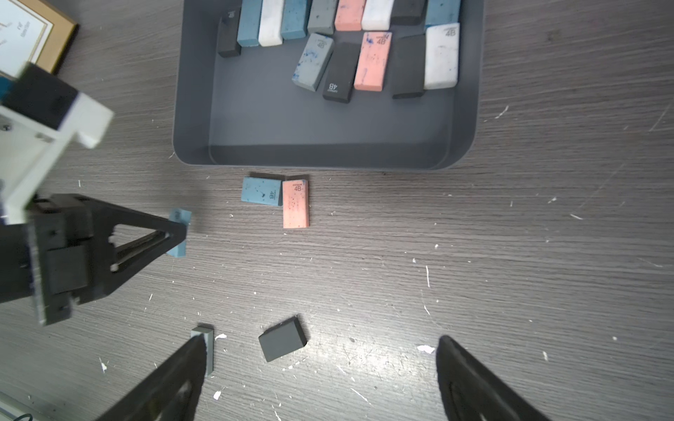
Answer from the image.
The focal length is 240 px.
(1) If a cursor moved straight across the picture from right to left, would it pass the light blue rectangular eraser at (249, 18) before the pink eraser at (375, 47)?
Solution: no
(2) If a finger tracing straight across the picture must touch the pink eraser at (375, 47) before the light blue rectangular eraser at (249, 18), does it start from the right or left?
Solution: right
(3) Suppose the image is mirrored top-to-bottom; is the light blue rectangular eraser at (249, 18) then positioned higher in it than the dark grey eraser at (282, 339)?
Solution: no
